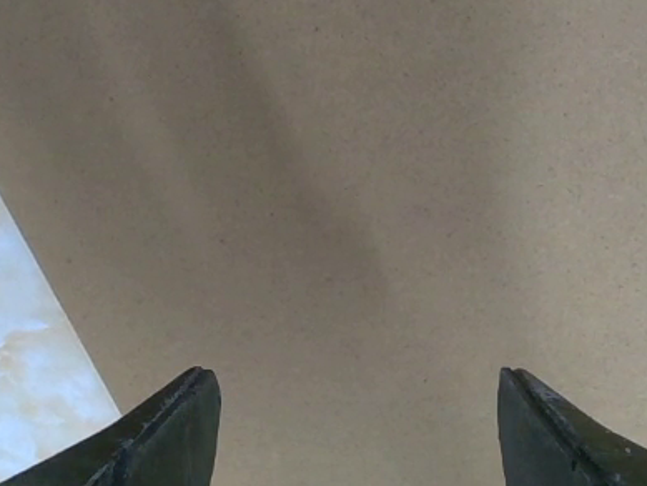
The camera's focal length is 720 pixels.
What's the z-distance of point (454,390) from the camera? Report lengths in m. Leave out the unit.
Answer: 0.210
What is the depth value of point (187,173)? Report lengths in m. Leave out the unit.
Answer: 0.191
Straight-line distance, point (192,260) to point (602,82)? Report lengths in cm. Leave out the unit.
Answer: 11.6
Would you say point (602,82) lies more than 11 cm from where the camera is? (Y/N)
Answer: Y.
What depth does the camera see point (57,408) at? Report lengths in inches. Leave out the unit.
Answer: 8.9
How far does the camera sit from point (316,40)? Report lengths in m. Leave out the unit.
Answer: 0.175
